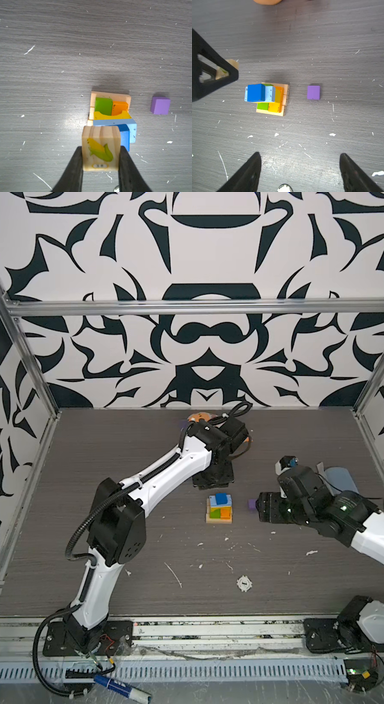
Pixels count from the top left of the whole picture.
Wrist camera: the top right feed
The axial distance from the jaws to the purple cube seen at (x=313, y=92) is 7 inches.
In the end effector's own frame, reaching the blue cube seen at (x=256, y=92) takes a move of 3 inches left, 0 inches up and 5 inches forward.
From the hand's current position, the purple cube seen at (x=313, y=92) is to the right.
